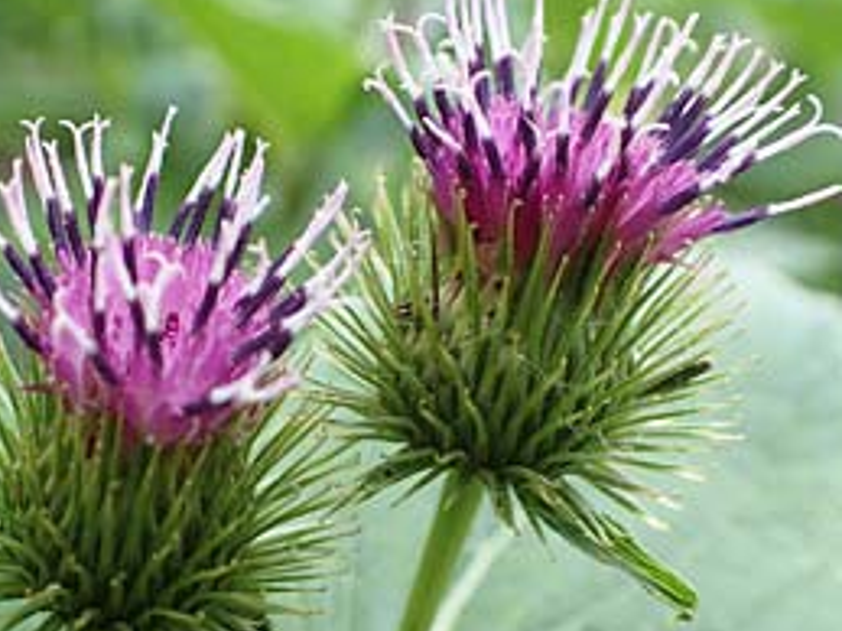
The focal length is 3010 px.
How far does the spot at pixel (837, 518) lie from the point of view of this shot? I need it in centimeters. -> Depth: 19.7 centimeters.
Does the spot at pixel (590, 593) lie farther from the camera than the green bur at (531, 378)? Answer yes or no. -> Yes.
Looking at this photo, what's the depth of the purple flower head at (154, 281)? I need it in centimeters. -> 15.9 centimeters.
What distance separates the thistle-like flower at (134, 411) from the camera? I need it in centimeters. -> Looks like 15.9 centimeters.
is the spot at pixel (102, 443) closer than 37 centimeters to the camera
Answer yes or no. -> Yes.
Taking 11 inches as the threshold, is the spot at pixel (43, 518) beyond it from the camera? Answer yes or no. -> No.
